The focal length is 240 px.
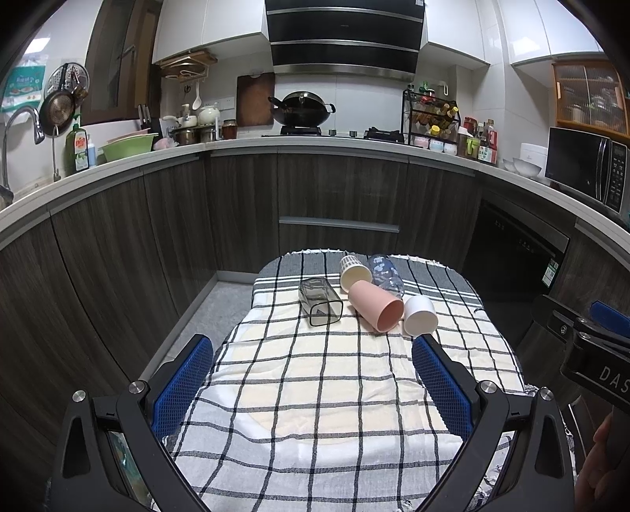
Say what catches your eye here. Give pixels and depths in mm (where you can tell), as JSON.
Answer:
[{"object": "smoky square glass", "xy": [319, 301]}, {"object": "checked cloth", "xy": [315, 397], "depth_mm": 315}, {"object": "pink cup", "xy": [375, 306], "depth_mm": 419}, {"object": "white cup", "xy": [420, 315], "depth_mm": 404}, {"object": "cream cup", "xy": [354, 273], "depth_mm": 527}, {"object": "clear patterned cup", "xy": [387, 274]}]

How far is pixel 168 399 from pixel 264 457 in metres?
0.248

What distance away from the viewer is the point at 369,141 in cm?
89.5

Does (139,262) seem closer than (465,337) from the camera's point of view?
No

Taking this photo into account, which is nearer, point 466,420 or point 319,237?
point 466,420

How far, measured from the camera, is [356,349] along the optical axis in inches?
15.82

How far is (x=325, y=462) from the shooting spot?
0.743ft

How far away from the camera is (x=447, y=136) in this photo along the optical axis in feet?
3.652

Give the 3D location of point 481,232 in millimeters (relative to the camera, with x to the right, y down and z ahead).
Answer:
(793, -163, 925)

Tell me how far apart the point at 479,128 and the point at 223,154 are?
1.382 meters

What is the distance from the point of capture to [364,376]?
13.73 inches

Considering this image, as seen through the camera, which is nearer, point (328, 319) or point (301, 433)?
point (301, 433)

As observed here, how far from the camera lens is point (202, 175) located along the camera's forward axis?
1030 mm

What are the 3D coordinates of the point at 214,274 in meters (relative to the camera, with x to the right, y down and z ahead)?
(-0.561, 0.042, 1.309)

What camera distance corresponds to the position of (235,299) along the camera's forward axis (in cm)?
125.8

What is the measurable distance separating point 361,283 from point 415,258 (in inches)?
12.58

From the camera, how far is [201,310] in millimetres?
1154

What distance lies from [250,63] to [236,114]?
39.9cm
